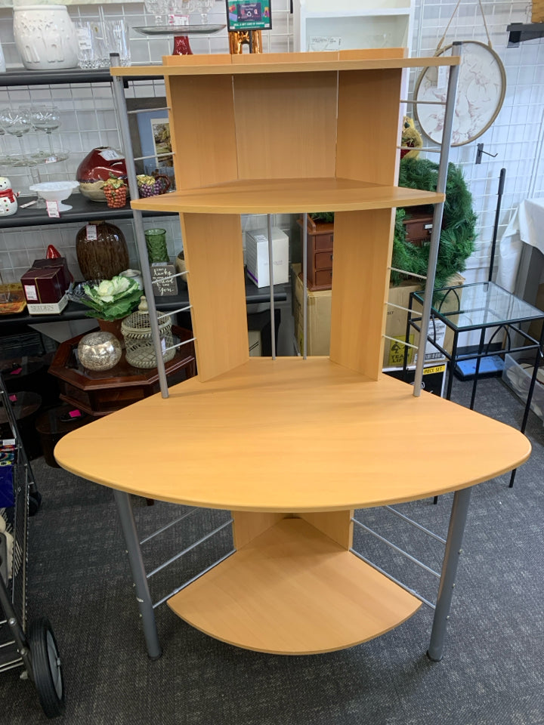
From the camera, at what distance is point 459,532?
146 centimetres

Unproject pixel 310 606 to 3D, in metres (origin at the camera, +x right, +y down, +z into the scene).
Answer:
(0.11, 0.72, 1.65)

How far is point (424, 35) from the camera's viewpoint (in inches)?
102

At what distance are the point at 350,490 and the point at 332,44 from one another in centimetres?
207

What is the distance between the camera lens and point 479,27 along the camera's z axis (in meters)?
2.61

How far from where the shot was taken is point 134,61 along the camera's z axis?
2.42 m

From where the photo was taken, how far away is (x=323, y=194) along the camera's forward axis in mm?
1293

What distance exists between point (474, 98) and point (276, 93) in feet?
5.27

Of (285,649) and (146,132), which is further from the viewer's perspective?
(146,132)

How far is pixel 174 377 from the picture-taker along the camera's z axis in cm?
250

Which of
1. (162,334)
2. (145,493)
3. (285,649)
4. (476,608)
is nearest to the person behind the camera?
(145,493)

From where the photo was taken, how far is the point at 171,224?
2.74 meters

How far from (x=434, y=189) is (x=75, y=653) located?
7.44 ft

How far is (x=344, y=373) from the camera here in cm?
170

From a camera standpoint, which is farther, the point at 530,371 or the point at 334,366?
the point at 530,371

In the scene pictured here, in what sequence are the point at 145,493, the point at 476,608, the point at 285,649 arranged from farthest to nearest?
1. the point at 476,608
2. the point at 285,649
3. the point at 145,493

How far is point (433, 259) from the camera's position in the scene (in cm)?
141

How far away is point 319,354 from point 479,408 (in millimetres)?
887

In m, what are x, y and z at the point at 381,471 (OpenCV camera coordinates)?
(0.24, 0.24, 1.25)

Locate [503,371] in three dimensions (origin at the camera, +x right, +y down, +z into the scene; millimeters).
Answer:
(1303, 53, 3141)

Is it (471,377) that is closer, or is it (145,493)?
(145,493)

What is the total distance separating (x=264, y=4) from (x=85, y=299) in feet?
4.43

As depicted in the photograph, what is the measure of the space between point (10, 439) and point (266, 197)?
61.9 inches
